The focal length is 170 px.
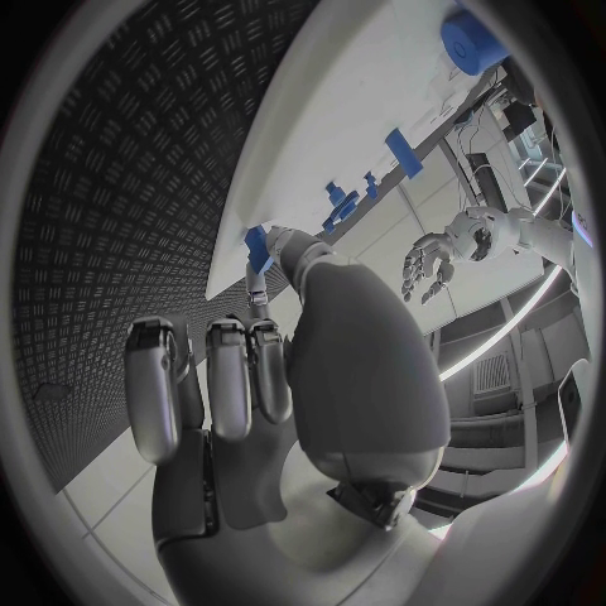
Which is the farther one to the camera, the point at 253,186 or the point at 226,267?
the point at 226,267

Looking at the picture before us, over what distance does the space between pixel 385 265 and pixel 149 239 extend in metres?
1.717

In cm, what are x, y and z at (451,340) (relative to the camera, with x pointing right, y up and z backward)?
(310.5, -60.1, -262.2)

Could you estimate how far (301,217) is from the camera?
0.179m

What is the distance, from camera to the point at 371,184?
216 mm

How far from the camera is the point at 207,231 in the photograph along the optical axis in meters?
0.094

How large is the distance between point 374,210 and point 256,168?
1.608 meters

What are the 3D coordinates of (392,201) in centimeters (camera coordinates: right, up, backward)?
(82.0, 72.0, -126.9)

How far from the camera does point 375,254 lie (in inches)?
59.58

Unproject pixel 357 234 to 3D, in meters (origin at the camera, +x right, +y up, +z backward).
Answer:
(0.569, 0.534, -1.536)

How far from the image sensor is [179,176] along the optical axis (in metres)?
0.051

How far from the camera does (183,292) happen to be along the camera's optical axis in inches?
4.89

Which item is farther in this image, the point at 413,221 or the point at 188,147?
the point at 413,221

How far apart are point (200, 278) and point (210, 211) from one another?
66mm

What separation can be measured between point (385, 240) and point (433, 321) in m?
0.814

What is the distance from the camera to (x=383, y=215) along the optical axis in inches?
53.37

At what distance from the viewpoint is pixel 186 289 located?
126 millimetres

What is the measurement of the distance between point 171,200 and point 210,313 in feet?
0.672

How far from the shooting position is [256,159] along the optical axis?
0.221 ft

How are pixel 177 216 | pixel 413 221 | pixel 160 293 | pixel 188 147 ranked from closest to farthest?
pixel 188 147, pixel 177 216, pixel 160 293, pixel 413 221

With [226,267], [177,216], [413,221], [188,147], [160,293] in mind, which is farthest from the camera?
[413,221]

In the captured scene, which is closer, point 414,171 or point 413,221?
point 414,171
